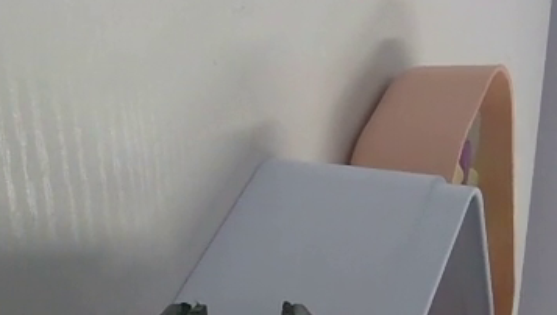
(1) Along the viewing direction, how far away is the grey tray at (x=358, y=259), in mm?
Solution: 171 mm
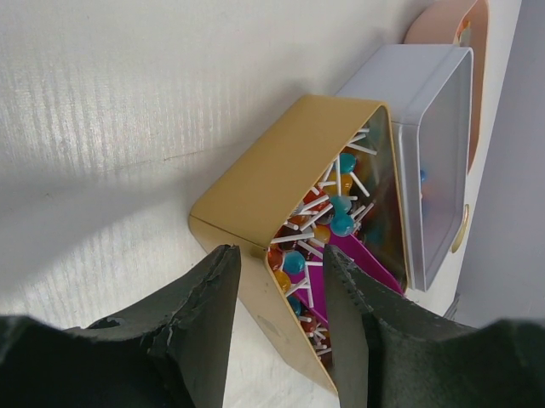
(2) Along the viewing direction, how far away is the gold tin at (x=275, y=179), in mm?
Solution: 170 mm
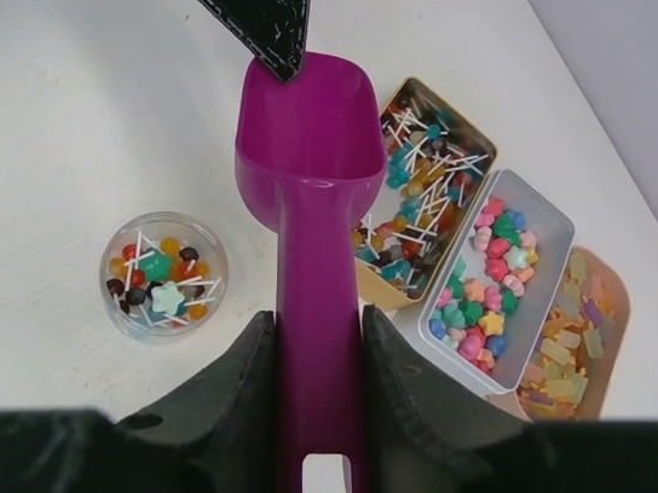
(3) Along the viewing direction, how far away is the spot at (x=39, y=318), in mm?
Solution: 359 mm
